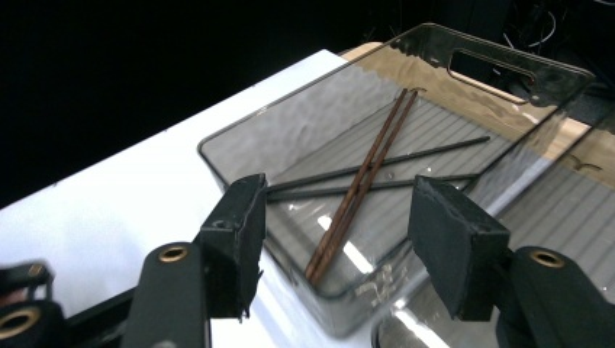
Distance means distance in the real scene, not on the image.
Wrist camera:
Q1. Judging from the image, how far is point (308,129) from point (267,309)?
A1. 16.0 centimetres

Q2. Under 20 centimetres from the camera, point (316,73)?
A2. No

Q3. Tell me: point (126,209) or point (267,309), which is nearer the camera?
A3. Point (267,309)

